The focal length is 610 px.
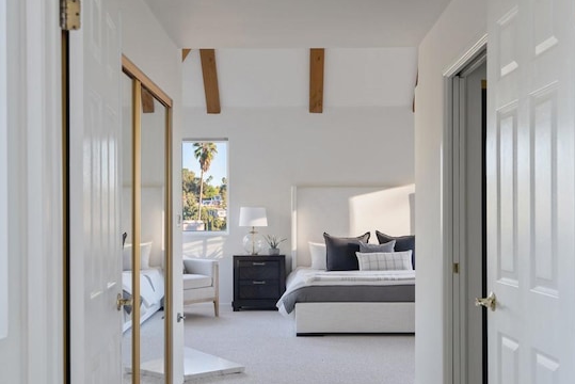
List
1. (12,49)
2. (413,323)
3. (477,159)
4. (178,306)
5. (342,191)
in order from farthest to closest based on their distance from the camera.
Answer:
(342,191) → (413,323) → (178,306) → (477,159) → (12,49)

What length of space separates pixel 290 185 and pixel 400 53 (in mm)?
2171

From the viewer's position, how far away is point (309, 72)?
7.57 m

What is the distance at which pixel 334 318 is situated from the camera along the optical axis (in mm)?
5960

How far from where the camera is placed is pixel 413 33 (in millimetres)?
4029

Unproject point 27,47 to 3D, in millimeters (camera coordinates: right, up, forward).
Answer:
(-676, 375, 1584)

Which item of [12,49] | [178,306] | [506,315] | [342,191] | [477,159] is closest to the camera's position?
[12,49]

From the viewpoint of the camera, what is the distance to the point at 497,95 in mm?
2237

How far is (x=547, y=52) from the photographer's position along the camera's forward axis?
1817 mm

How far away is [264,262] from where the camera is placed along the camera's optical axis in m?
7.47

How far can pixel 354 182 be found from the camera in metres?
8.04

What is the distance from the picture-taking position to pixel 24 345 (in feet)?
5.09

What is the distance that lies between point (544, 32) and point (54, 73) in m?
1.43

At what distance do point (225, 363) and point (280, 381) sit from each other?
0.58 metres

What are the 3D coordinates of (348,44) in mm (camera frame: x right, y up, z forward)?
(436, 1059, 4378)

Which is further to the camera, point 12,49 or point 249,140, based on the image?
point 249,140

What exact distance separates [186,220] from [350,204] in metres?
2.19

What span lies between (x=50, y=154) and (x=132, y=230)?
1.68m

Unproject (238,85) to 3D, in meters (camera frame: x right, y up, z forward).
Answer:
(-0.63, 1.37, 7.84)

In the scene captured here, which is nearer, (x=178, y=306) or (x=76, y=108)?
(x=76, y=108)

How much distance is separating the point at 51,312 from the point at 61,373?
0.58 ft

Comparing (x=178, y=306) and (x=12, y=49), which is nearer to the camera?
(x=12, y=49)

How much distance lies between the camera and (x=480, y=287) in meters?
3.48
